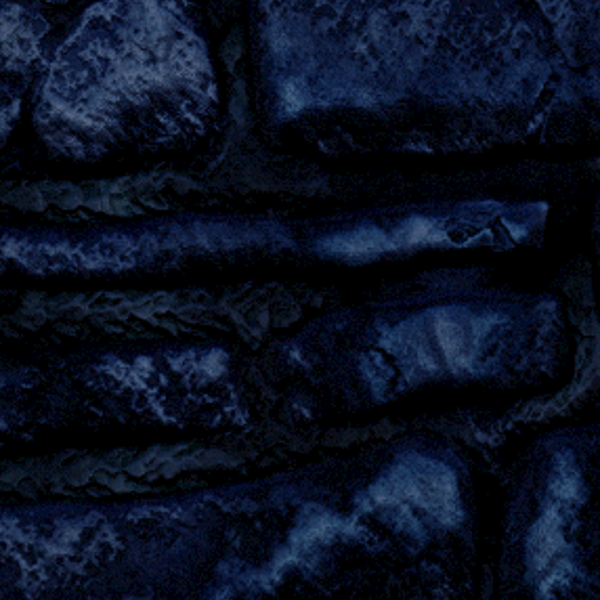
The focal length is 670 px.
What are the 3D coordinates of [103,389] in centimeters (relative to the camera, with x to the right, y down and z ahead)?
(-31, 15, 106)

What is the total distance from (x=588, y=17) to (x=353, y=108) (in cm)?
45

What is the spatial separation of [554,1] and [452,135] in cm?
29

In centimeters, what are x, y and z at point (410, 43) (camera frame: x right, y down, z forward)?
(18, -40, 121)

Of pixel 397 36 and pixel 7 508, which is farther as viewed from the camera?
pixel 397 36

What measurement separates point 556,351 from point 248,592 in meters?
0.69

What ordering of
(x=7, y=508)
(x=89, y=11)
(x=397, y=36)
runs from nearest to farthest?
1. (x=7, y=508)
2. (x=89, y=11)
3. (x=397, y=36)

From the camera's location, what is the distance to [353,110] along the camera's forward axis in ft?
3.87

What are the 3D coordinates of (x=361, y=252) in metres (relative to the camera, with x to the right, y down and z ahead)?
(0.10, -0.07, 1.16)

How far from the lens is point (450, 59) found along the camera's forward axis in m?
1.22

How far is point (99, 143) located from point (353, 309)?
0.47m

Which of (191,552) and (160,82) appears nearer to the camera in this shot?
(191,552)

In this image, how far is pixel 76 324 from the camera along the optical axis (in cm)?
107

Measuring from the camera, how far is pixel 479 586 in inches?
44.3

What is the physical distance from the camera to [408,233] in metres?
1.17

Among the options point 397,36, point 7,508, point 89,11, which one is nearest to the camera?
point 7,508

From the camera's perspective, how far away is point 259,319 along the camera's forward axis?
1115 mm

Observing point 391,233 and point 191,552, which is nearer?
point 191,552

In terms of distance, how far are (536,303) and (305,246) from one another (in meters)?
0.42

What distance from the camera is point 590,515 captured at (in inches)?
46.3

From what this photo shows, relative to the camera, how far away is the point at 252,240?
1128 mm

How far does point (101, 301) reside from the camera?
108 centimetres

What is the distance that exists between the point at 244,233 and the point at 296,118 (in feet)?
0.67
